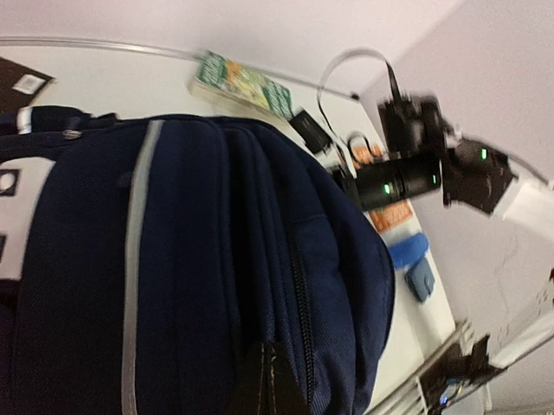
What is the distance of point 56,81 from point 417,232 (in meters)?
0.775

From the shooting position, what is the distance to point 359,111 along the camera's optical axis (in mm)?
811

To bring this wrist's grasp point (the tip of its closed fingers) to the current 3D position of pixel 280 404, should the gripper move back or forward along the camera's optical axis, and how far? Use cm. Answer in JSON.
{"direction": "back", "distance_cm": 3.5}

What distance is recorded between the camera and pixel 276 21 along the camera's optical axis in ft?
1.795

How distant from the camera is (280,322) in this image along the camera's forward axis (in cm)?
10.0

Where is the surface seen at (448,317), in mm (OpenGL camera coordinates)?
(452, -292, -610)

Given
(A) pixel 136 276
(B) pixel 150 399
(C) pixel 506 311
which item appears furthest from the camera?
(C) pixel 506 311

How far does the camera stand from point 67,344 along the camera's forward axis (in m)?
0.113

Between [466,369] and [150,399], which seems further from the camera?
[466,369]

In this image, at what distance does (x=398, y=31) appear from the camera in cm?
64.7

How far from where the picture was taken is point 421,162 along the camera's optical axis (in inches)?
11.80

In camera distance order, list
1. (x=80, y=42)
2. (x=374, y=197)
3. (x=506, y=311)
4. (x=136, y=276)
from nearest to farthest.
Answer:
(x=136, y=276) < (x=374, y=197) < (x=80, y=42) < (x=506, y=311)

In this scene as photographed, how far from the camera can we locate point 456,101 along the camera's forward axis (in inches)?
24.82

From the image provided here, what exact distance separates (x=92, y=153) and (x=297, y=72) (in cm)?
65.5

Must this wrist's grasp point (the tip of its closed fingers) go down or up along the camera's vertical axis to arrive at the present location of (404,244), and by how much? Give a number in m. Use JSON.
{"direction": "down", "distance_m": 0.038}

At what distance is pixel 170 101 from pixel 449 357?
767 mm

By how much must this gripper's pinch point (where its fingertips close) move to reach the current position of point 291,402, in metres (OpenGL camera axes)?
(0.005, 0.004, 0.035)

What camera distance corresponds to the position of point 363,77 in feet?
2.647

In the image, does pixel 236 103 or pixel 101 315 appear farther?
pixel 236 103

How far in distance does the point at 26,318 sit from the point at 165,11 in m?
0.541

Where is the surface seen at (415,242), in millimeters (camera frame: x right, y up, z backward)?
(323, -90, -593)

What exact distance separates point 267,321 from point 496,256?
2.391 feet

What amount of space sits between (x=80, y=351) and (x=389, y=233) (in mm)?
614

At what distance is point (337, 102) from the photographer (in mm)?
762

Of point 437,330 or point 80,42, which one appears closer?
point 80,42

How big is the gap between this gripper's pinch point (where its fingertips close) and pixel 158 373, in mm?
47

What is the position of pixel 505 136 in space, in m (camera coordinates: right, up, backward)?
(0.562, 0.157, -0.533)
